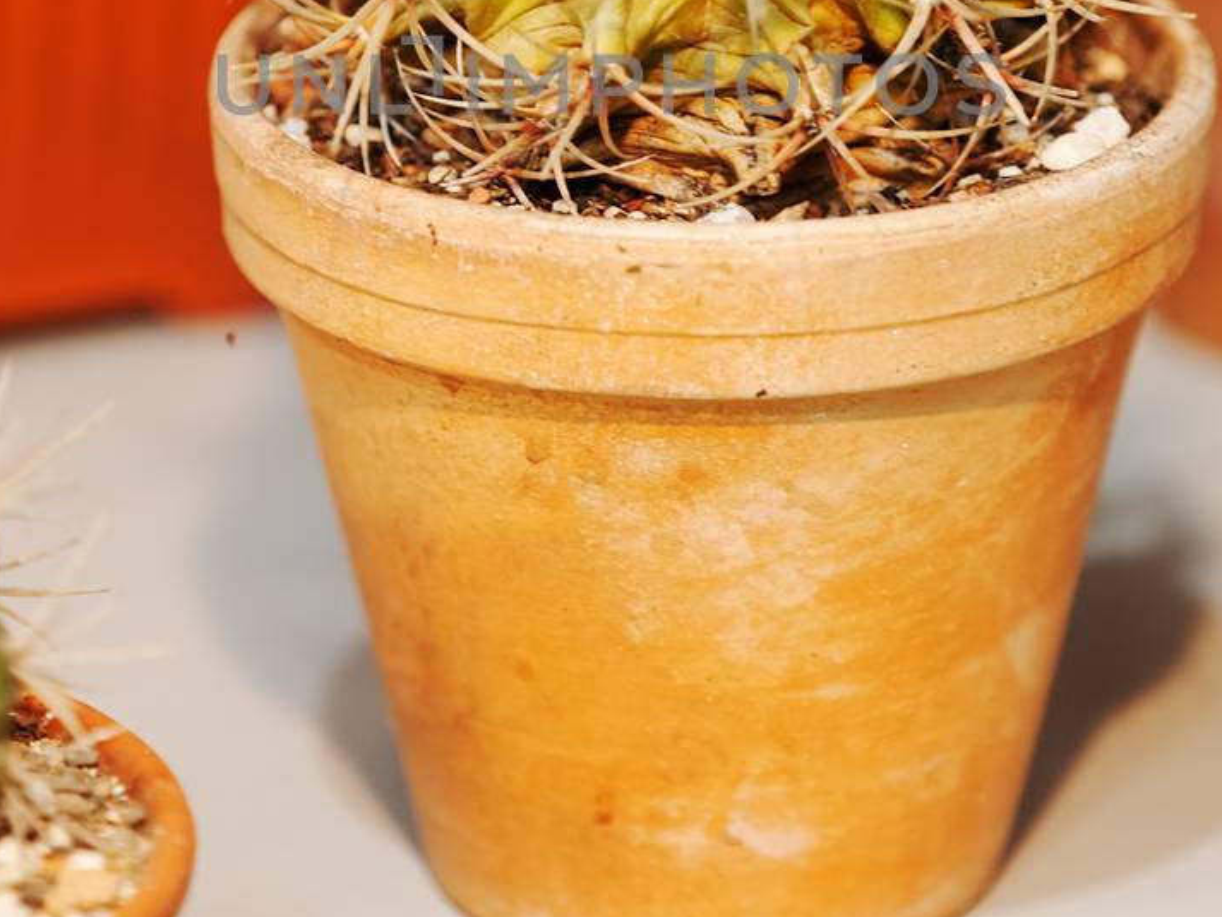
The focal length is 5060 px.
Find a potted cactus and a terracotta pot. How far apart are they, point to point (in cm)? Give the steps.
Potted cactus: pixel (708, 110), depth: about 45.8 cm
Terracotta pot: pixel (717, 523), depth: about 45.8 cm
Difference in the image plane: about 3.8 cm
Depth difference = 45.8 - 45.8 = 0.0 cm
Distance = sqrt(difference in the image plane^2 + depth difference^2) = sqrt(3.8^2 + 0.0^2) = 3.8 cm
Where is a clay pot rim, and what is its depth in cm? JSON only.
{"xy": [741, 247], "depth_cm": 44.3}
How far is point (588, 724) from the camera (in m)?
0.470
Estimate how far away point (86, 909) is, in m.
0.414
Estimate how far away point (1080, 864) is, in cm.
50.3
